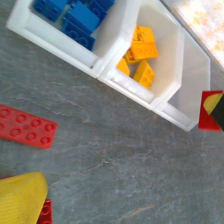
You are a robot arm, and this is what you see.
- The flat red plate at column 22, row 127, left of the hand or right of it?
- Left.
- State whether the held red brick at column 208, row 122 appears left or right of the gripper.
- Right.
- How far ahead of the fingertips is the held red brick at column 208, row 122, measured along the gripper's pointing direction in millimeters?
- 174 mm.
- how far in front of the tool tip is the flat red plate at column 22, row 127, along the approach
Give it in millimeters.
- 101 mm.
